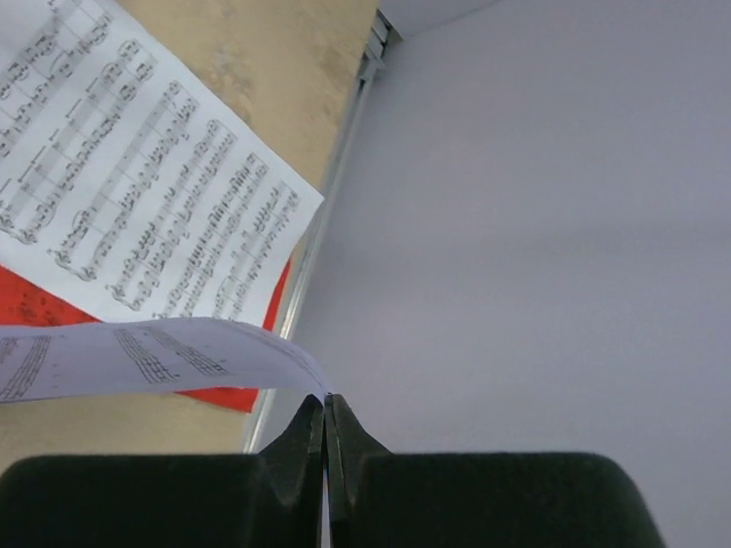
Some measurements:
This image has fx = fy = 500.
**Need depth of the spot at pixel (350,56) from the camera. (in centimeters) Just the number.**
57.7

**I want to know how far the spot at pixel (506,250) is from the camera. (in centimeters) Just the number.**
43.2

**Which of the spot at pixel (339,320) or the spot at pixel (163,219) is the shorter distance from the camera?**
spot at pixel (163,219)

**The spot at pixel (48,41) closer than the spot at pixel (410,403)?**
Yes.

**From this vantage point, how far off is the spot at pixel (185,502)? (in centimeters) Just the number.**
3.1

